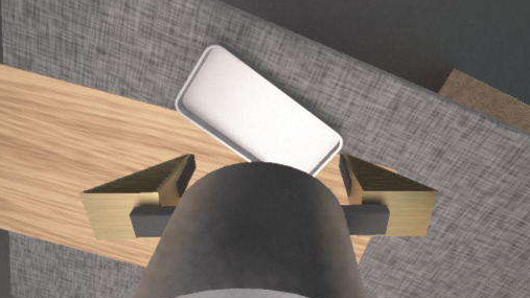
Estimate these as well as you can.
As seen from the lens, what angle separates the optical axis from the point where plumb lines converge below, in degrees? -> 30°.
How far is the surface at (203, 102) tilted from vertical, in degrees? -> 90°.
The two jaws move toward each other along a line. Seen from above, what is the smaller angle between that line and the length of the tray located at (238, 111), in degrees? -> 36°.
